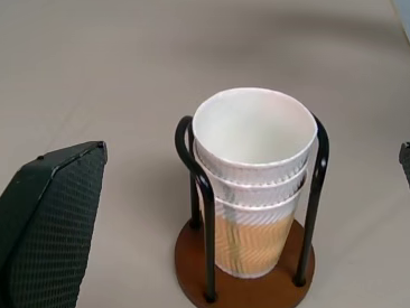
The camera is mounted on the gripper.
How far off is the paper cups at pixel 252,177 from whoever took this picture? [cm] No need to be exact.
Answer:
Depth: 24 centimetres.
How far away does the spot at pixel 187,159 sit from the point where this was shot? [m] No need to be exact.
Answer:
I'd say 0.24 metres.
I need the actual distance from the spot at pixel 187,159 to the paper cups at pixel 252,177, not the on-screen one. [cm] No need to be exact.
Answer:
Close to 4 centimetres.
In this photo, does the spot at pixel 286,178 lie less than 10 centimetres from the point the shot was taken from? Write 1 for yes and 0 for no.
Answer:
0
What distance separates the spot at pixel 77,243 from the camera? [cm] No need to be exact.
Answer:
Approximately 8 centimetres.
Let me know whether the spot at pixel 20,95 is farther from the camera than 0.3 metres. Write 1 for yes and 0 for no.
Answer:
1
